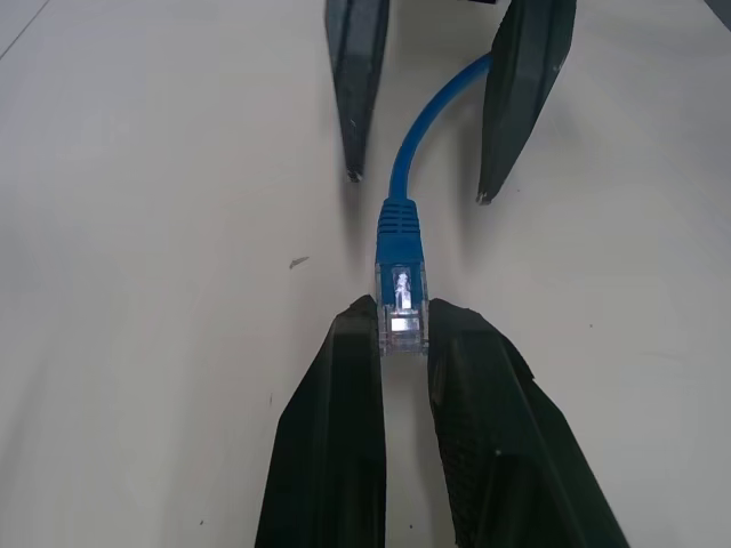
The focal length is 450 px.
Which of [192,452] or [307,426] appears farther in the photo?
[192,452]

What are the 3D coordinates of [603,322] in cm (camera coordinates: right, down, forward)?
(6.4, 1.2, 12.2)

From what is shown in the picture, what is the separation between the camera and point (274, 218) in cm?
16.6

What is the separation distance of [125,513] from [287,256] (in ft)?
0.285

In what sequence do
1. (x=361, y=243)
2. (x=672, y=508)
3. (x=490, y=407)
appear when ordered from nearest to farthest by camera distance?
(x=490, y=407), (x=672, y=508), (x=361, y=243)

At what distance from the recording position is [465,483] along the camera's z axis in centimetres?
6.9

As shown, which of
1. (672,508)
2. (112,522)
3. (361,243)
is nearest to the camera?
(672,508)

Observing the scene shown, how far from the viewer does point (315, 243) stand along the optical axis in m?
0.156

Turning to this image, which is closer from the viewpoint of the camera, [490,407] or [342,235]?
[490,407]

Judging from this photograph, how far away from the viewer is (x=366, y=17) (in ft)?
0.354

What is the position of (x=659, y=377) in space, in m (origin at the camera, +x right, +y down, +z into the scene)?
(0.073, 0.025, 0.112)

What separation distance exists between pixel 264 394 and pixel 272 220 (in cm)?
6.6

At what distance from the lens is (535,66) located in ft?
0.352

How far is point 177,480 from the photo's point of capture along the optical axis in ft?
0.393

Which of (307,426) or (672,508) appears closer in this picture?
(307,426)

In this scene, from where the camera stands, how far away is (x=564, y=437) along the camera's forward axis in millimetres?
63

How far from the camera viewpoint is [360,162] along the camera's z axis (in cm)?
11.2

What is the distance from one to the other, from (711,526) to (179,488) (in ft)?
0.406

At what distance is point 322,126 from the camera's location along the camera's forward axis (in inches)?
7.40

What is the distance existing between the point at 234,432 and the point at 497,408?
84mm

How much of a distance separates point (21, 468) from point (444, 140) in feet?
0.566

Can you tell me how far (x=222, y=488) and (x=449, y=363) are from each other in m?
0.076

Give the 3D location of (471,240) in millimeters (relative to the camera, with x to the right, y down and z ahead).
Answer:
(33, -12, 144)
